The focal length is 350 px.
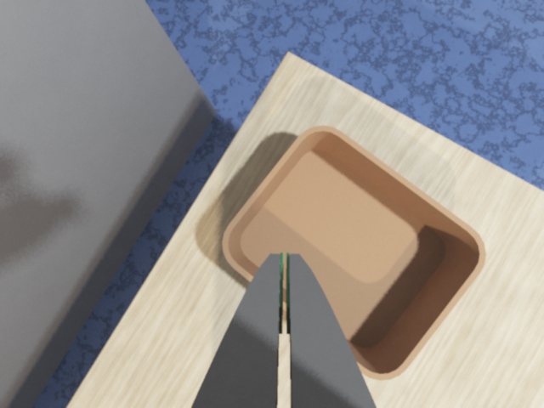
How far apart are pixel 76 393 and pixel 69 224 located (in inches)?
17.67

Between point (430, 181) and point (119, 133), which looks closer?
point (430, 181)

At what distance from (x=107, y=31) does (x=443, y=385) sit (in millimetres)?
733

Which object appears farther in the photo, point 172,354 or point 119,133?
point 119,133

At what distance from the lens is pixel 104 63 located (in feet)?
2.084

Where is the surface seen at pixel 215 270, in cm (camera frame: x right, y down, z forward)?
(-7.4, 8.8, 46.4)

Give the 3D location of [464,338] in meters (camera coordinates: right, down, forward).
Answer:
(0.237, 0.166, 0.435)

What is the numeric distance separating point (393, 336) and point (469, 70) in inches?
43.04

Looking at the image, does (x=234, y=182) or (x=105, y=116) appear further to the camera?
(x=105, y=116)

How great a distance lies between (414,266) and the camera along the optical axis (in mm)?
444

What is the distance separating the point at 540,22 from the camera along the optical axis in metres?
1.171

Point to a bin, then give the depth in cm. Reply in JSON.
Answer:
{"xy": [360, 246], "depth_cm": 45.0}

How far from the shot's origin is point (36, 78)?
20.88 inches

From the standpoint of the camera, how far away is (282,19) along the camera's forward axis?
1.235 metres

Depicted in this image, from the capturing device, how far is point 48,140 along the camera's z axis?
61.6 centimetres

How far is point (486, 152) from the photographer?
1145 millimetres

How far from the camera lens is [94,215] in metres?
0.880

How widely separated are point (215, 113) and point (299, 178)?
831 millimetres
